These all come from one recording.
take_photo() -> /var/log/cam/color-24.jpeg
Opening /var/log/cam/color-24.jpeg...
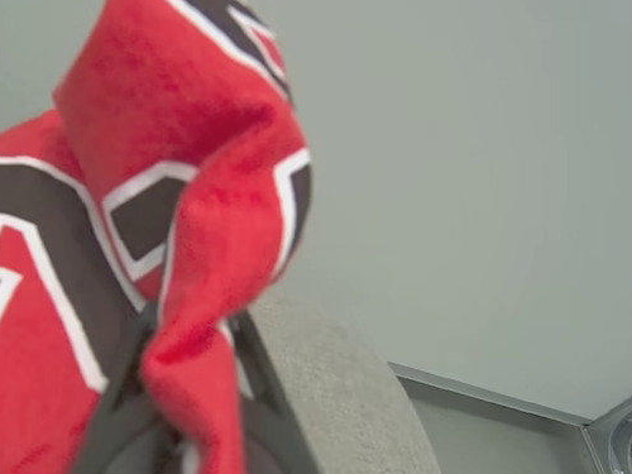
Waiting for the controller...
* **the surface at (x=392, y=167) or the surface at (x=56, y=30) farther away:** surface at (x=392, y=167)
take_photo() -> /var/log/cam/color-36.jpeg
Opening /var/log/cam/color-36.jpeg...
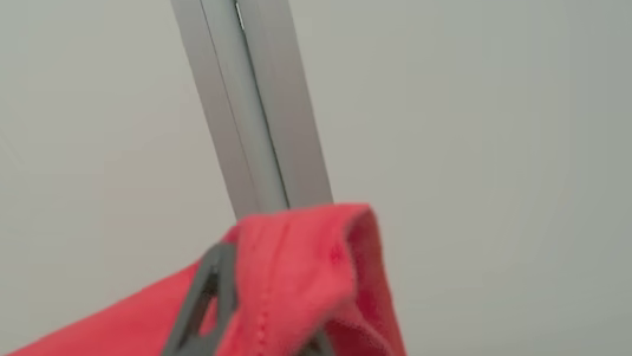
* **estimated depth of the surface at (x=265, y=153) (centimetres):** 38.6
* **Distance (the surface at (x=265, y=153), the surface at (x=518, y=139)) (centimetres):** 15.6
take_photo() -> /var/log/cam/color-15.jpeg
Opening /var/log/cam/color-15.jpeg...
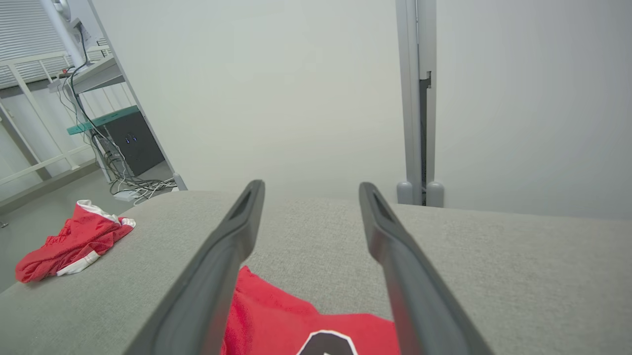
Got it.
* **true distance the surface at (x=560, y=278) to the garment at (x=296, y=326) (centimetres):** 23.9
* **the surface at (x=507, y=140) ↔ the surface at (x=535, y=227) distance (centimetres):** 27.4
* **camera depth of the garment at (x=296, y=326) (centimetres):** 18.6
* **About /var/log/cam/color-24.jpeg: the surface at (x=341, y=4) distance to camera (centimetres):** 44.7
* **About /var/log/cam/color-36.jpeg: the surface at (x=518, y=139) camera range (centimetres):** 36.0
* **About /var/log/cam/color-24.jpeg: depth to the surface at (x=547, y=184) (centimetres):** 60.7
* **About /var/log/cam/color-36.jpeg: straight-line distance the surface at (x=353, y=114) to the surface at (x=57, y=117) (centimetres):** 20.4
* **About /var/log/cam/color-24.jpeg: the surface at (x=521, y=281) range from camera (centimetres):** 70.5
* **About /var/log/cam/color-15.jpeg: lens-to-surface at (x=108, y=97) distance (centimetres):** 261.7
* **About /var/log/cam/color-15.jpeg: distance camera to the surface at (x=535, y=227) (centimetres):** 27.0
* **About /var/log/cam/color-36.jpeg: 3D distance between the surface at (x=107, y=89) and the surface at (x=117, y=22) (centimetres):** 4.3
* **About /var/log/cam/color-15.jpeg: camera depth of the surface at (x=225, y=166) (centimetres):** 91.3
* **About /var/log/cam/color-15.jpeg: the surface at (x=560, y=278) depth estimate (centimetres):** 20.4
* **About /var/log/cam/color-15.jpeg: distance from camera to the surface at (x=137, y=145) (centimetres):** 188.5
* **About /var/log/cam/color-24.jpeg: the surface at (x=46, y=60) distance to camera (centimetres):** 43.4
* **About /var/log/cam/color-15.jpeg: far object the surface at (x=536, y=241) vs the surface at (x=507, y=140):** surface at (x=507, y=140)
